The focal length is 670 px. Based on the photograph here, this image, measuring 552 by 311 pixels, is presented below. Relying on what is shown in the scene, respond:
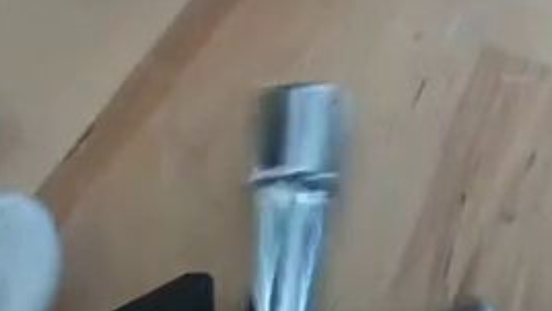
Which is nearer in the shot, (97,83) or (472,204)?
(472,204)

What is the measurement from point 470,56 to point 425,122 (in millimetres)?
20

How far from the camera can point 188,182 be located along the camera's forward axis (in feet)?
0.422

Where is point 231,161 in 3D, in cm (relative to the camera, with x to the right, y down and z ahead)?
(-0.8, 0.1, 13.0)

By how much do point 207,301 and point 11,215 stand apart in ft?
0.132

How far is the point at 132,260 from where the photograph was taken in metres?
0.121

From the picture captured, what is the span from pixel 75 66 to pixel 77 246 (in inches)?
1.71

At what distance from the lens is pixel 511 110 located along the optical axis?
128 mm

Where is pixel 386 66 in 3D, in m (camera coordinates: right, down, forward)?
(0.023, -0.018, 0.138)

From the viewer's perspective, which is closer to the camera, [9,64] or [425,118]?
[425,118]

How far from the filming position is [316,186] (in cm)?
11.6

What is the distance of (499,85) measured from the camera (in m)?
0.132

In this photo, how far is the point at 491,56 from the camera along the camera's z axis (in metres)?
0.136

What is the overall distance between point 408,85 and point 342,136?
0.061 ft

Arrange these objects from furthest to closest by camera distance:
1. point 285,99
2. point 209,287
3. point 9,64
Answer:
point 9,64 → point 285,99 → point 209,287

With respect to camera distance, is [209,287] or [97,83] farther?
[97,83]

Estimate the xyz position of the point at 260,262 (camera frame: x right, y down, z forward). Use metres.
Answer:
(-0.002, 0.018, 0.110)

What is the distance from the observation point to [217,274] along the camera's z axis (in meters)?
0.118

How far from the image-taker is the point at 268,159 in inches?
4.81

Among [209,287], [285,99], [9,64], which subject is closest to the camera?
[209,287]

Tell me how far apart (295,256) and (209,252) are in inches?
0.78

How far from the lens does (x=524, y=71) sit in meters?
0.133
